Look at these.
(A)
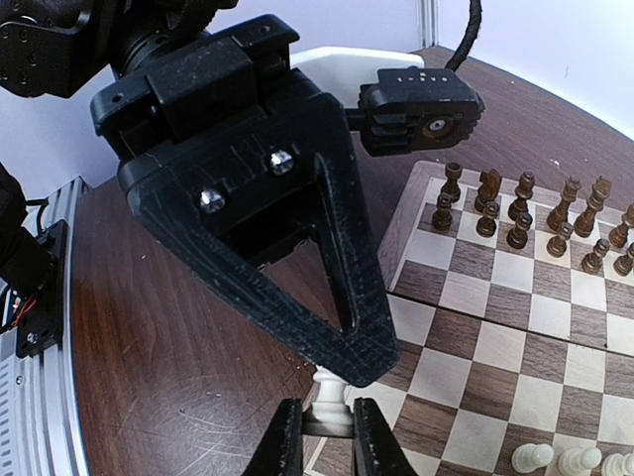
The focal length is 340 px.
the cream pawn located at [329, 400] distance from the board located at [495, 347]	135 millimetres
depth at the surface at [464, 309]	194 millimetres
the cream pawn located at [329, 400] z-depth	86 millimetres
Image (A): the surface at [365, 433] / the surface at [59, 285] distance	369 millimetres
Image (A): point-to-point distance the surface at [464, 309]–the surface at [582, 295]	92 millimetres
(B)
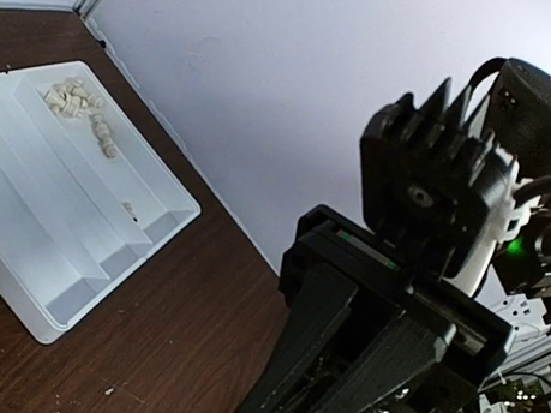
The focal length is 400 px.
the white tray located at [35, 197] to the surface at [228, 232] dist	311 millimetres
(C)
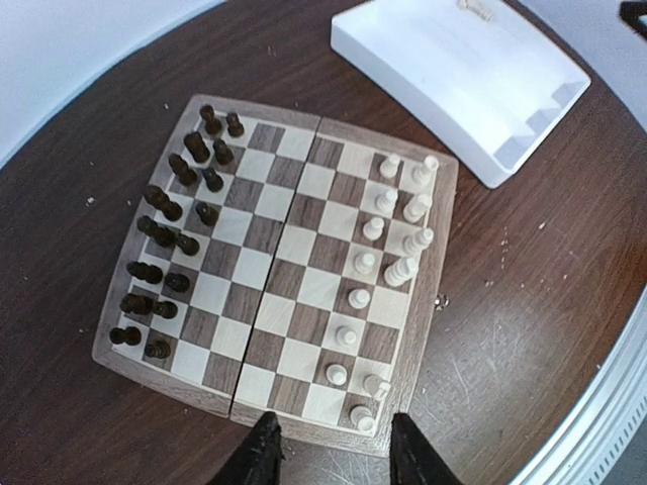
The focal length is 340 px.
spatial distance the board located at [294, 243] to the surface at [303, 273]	26 millimetres
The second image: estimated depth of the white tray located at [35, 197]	364 millimetres
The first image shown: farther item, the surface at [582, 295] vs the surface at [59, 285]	the surface at [59, 285]
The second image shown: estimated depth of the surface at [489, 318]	134 millimetres
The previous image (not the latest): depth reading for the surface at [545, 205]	188 millimetres
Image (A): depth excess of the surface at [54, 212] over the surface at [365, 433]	327 millimetres
